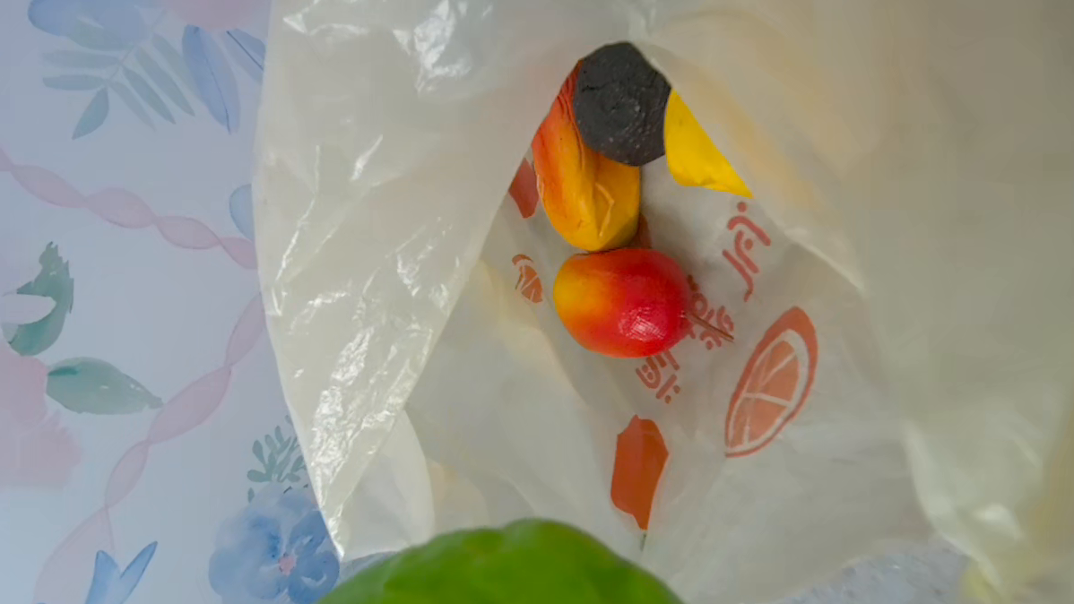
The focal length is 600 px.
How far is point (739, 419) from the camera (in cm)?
24.1
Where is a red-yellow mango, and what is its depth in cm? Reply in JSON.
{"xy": [583, 181], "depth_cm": 28.3}
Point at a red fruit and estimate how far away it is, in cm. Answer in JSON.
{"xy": [621, 302], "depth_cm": 28.5}
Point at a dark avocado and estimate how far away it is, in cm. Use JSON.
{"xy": [621, 102], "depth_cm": 23.8}
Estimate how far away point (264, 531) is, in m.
0.64
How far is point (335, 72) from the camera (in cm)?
16.5
